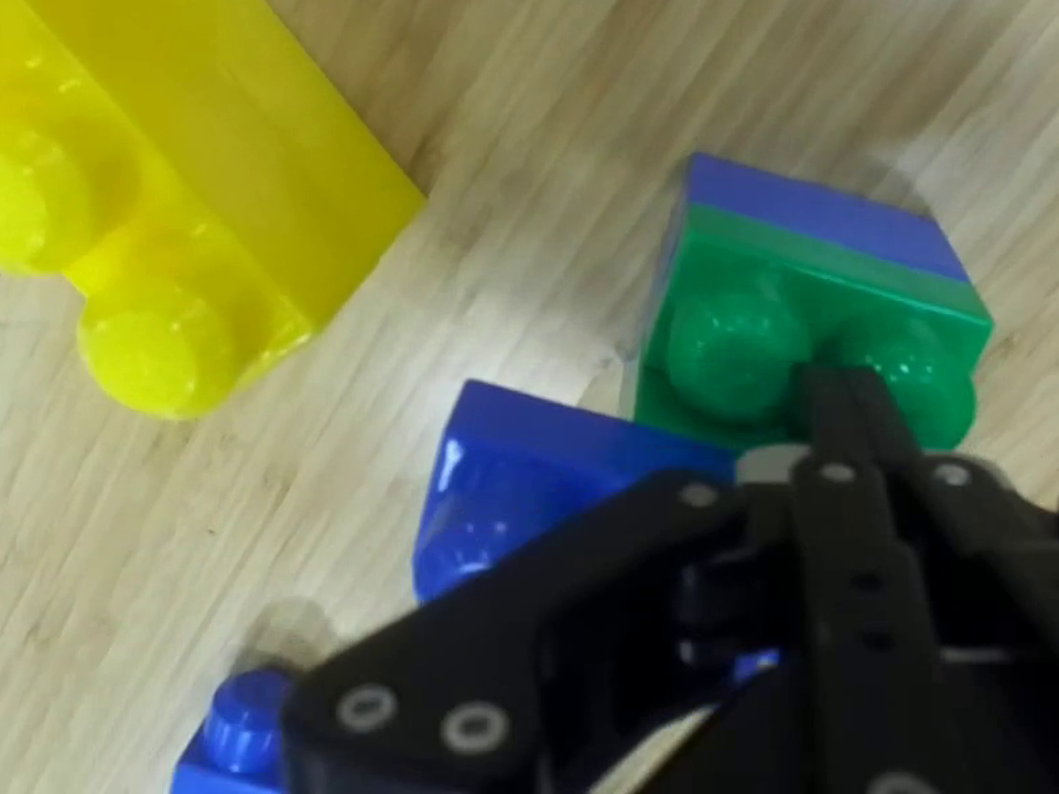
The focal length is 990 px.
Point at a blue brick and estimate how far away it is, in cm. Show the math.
Location: (853, 223)
Opposite edges: (687, 174), (956, 253)
Span in pixels = √((956 - 687)² + (253 - 174)²) = 280 px
Real span ≈ 6.2 cm
Depth = focal length × real span / span in pixels = 990 × 6.2 / 280 = 21.9 cm
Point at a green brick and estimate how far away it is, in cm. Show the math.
Location: (775, 303)
Opposite edges: (656, 310), (974, 400)
Span in pixels = √((974 - 656)² + (400 - 310)²) = 330 px
Real span ≈ 6.1 cm
Depth = focal length × real span / span in pixels = 990 × 6.1 / 330 = 18.3 cm
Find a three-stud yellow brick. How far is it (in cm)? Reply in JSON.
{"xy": [158, 162], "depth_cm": 16.5}
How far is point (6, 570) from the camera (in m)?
0.30
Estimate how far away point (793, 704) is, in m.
0.09
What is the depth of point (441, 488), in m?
0.16
